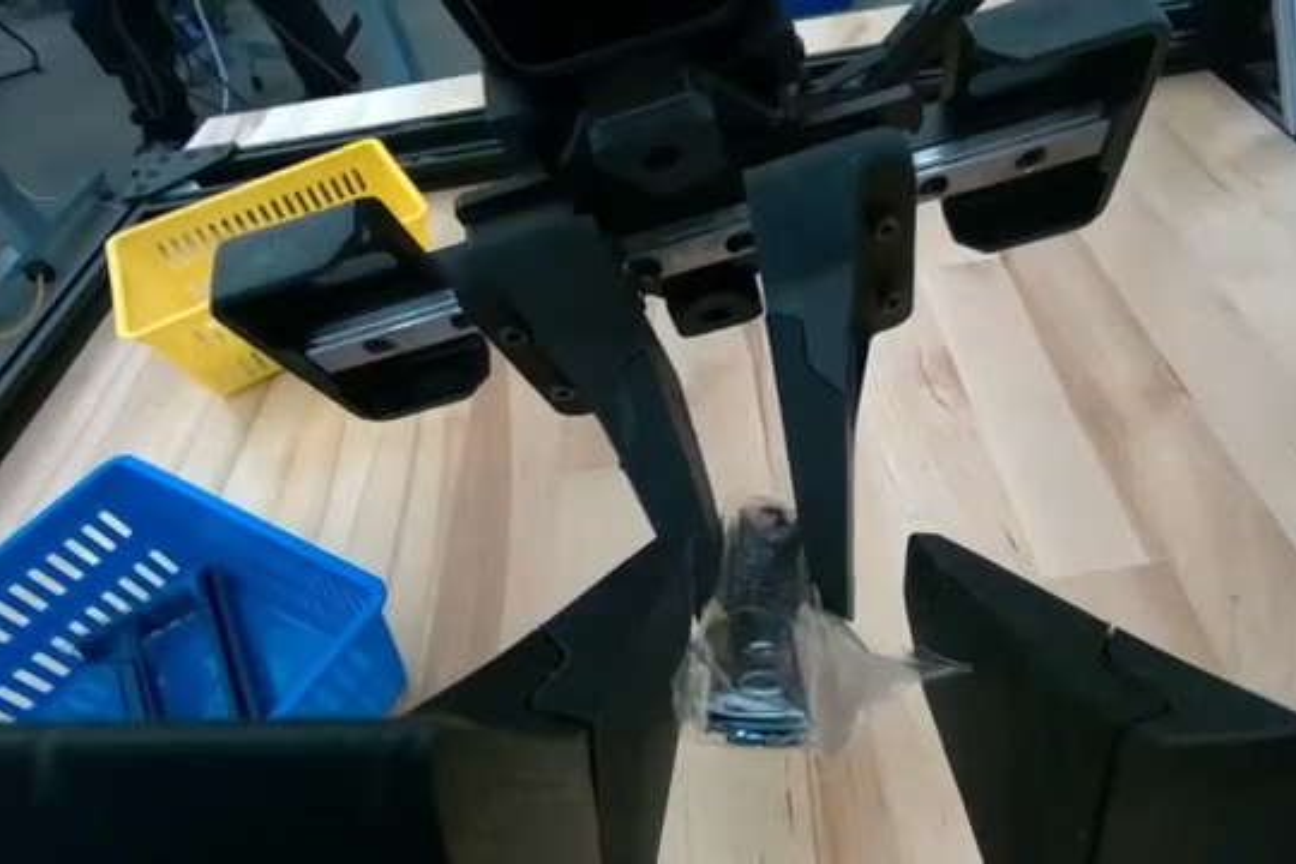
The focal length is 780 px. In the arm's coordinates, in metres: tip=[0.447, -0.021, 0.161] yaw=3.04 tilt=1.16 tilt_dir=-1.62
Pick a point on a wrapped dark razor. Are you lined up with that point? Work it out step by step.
Wrapped dark razor: at (757, 630)
Where the gripper would land, going straight down: (808, 599)
Error right in the image ~ -0.007 m
Error up in the image ~ -0.007 m
Image right, in the arm's axes = (cos(yaw), sin(yaw)) = (cos(3.04), sin(3.04)) = (-0.995, 0.101)
Image up, in the arm's axes = (-sin(yaw), cos(yaw)) = (-0.101, -0.995)
Move = error right * image right + error up * image up = -0.007 * (-0.995, 0.101) + (-0.007) * (-0.101, -0.995) = (0.008, 0.006) m
New position = tip + move = (0.447, -0.021) + (0.008, 0.006) = (0.455, -0.015) m
Distance to move = sqrt(0.008**2 + 0.006**2) = 0.010 m
Lined up (within 0.02 m)? 0.010 < 0.02, so yes
